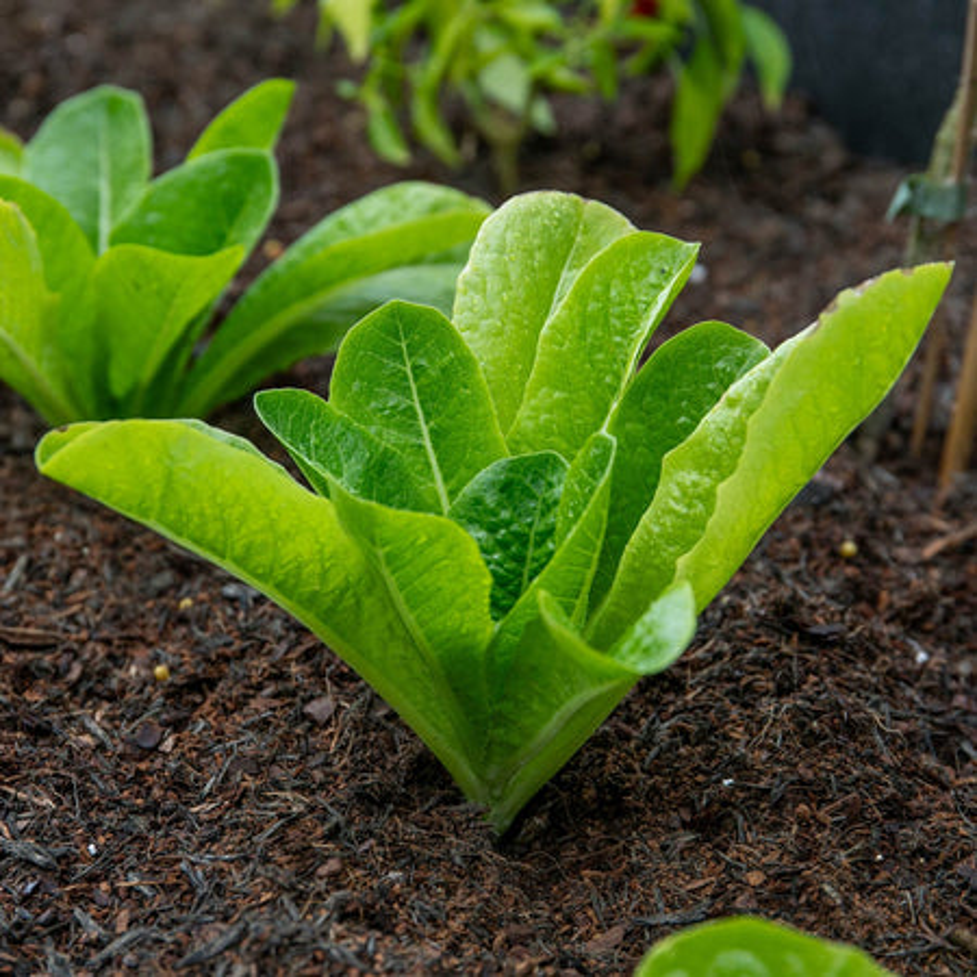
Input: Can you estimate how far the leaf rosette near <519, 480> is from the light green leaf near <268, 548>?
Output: 68 mm
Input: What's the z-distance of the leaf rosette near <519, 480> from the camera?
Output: 509 mm
